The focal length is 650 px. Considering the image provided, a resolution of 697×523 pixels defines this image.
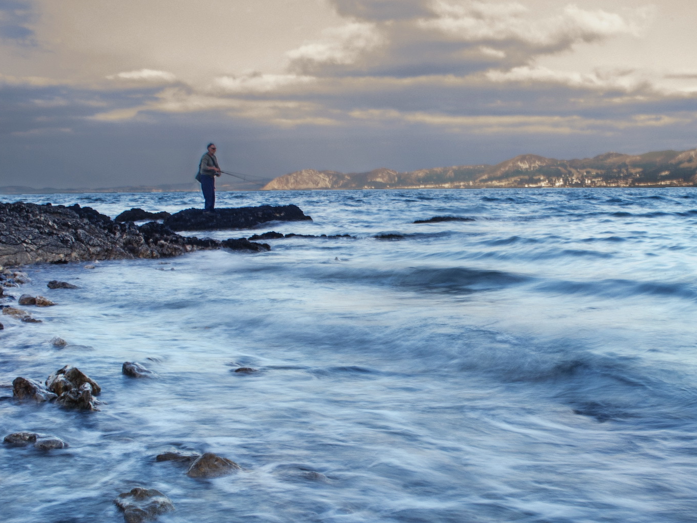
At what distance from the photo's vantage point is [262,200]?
81.1m

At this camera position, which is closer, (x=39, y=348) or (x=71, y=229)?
(x=39, y=348)

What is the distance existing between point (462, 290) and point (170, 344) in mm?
5198

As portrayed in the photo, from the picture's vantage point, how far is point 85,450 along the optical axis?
11.6 feet

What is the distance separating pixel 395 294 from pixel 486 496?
7113 millimetres

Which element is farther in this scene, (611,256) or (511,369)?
(611,256)

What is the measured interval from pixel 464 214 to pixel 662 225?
39.8ft

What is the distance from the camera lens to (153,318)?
26.5ft

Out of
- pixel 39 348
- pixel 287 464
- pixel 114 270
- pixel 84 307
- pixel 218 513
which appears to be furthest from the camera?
pixel 114 270

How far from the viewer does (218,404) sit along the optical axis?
444 cm

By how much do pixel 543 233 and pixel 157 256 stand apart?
37.0 ft

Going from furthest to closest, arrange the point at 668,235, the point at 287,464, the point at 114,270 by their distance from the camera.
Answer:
1. the point at 668,235
2. the point at 114,270
3. the point at 287,464

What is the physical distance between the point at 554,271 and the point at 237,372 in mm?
8030

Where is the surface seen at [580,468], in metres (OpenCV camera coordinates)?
(1.20, 1.08, 3.22)

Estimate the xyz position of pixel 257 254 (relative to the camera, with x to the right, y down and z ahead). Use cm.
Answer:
(-207, -13, 1608)

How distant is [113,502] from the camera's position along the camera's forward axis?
2.87 meters

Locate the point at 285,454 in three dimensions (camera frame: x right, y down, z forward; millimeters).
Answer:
(-318, 1015, 3486)

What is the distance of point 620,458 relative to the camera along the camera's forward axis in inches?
133

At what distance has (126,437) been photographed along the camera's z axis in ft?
12.3

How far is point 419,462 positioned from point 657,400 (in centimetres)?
207

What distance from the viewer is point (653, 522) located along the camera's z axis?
2590 millimetres

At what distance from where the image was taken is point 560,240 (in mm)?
17449

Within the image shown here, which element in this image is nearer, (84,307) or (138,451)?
(138,451)
